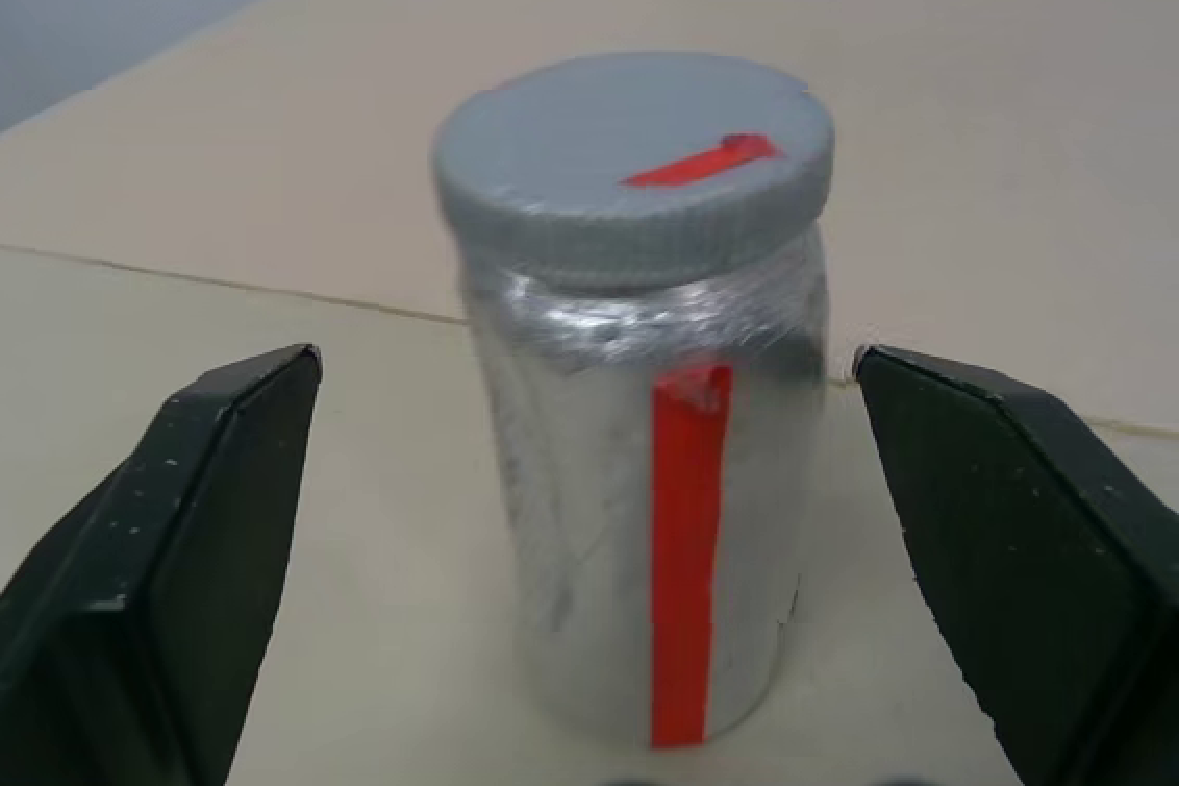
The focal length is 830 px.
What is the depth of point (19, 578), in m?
0.060
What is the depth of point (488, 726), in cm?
14.1
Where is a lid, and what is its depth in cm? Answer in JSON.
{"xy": [632, 163], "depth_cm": 9.5}
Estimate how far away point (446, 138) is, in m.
0.104
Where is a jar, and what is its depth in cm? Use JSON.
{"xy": [648, 451], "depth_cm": 10.0}
